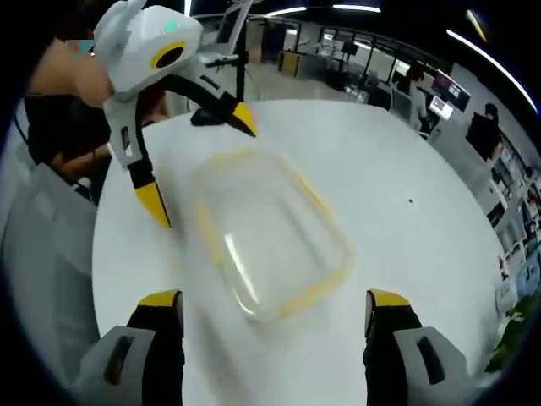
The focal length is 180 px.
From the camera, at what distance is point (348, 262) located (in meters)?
0.212

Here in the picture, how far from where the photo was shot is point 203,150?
322mm

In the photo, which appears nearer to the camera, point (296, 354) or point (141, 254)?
point (296, 354)

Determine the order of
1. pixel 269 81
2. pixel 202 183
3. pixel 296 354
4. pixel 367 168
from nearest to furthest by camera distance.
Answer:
1. pixel 296 354
2. pixel 202 183
3. pixel 367 168
4. pixel 269 81

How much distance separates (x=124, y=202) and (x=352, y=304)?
377 millimetres

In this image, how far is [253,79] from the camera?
3.192 meters

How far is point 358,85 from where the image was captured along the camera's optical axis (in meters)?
3.654

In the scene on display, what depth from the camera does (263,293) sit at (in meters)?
0.182

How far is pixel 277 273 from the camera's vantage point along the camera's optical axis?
0.198 metres

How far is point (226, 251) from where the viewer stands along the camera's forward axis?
8.18 inches

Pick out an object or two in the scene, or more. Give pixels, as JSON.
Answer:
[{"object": "dark sleeve", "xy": [59, 118]}]

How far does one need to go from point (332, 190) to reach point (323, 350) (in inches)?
9.39

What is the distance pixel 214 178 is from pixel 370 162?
1.101ft

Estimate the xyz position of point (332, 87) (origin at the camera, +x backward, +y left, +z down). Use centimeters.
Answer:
(-368.9, -154.4, -312.2)

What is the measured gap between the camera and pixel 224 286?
182 millimetres

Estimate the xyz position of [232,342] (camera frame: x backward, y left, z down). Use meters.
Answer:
(-0.144, 0.043, 0.140)

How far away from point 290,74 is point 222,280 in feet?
17.190

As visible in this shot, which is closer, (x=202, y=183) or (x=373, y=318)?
(x=373, y=318)
